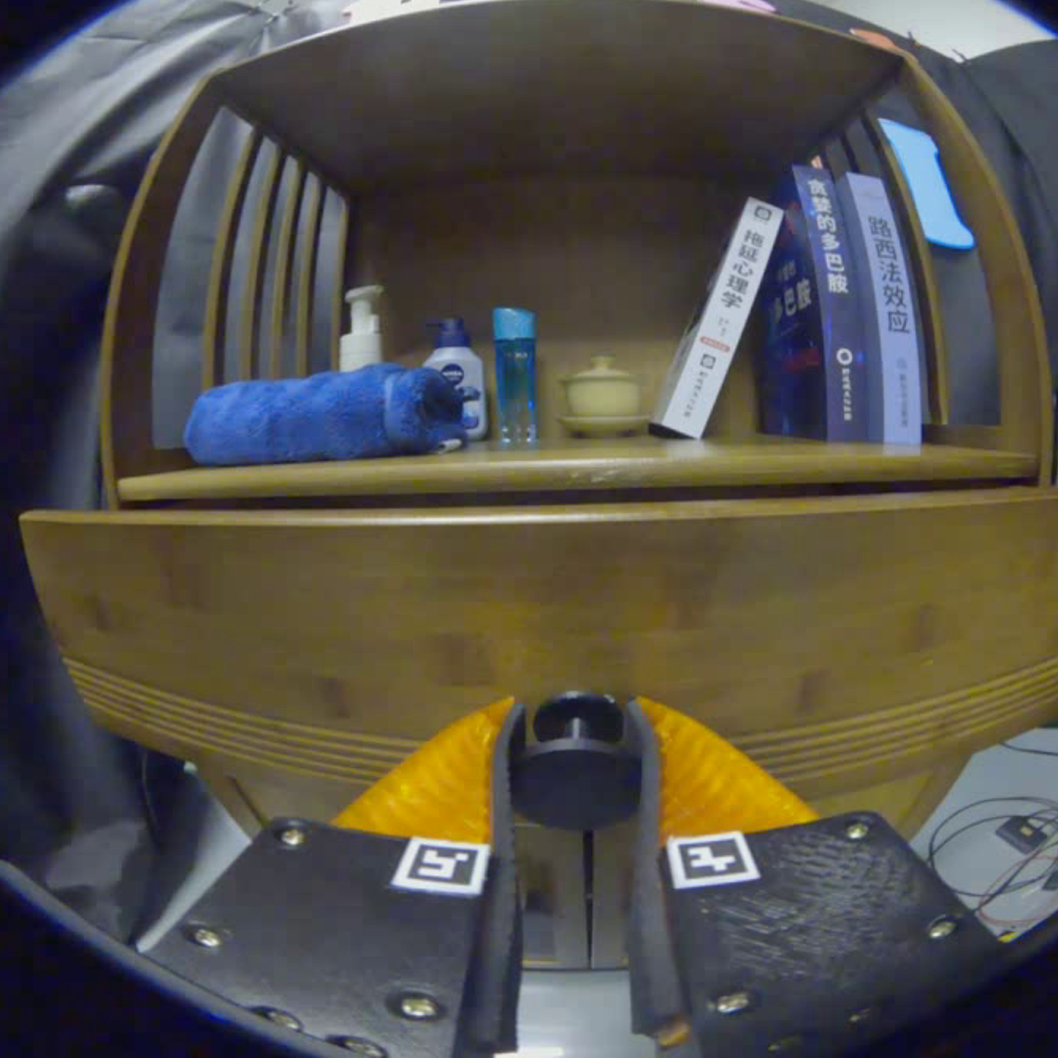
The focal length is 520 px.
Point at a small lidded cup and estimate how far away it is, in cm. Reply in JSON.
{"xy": [602, 391], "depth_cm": 45.0}
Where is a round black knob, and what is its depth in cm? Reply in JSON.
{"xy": [577, 780], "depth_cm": 11.5}
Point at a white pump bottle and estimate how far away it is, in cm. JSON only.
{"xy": [363, 328], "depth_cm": 46.7}
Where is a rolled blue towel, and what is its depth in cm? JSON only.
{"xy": [319, 414], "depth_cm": 26.9}
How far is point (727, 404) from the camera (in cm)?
54.5
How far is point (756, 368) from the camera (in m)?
0.526
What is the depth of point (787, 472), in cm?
21.5
